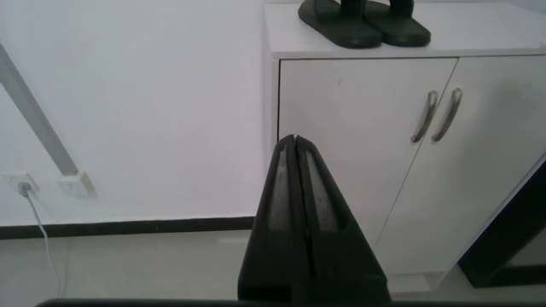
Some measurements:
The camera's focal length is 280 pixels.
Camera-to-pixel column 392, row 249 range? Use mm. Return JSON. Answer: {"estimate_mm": 541}
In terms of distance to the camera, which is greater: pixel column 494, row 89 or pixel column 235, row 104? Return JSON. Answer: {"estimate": "pixel column 235, row 104"}
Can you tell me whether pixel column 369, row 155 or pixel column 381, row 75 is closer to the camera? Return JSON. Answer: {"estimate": "pixel column 381, row 75"}
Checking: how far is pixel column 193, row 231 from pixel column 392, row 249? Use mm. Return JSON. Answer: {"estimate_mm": 498}
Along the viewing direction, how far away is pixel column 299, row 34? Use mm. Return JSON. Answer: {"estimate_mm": 306}
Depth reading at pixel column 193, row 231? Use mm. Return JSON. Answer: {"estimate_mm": 752}
